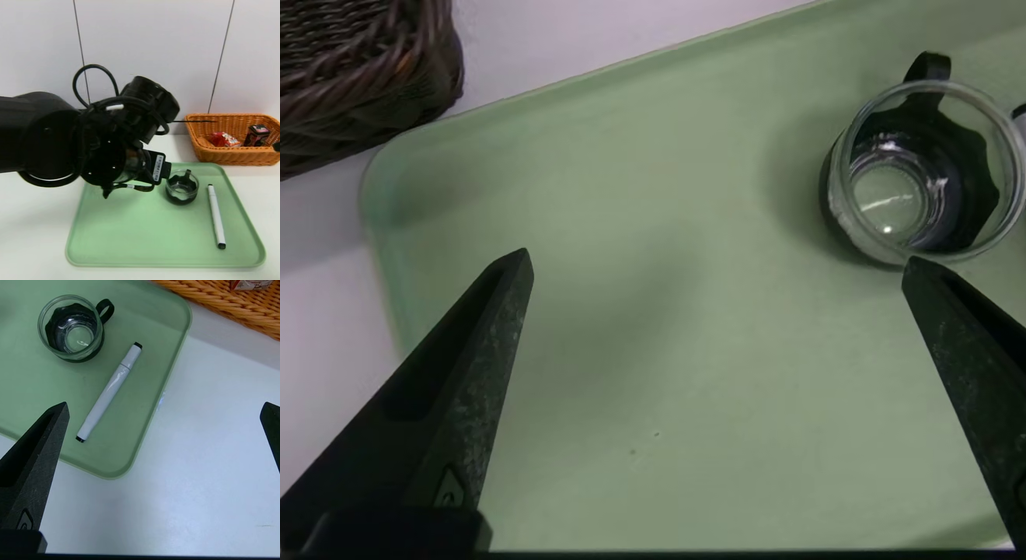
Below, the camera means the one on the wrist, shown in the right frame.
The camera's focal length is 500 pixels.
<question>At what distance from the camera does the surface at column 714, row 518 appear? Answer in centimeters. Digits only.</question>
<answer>23.0</answer>
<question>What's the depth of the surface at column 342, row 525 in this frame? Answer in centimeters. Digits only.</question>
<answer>6.0</answer>
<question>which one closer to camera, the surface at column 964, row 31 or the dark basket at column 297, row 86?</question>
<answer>dark basket at column 297, row 86</answer>
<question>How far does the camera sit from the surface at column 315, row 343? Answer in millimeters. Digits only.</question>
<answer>255</answer>
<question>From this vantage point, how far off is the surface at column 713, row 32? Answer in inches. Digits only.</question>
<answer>10.1</answer>
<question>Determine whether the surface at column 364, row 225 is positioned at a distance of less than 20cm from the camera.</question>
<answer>nope</answer>
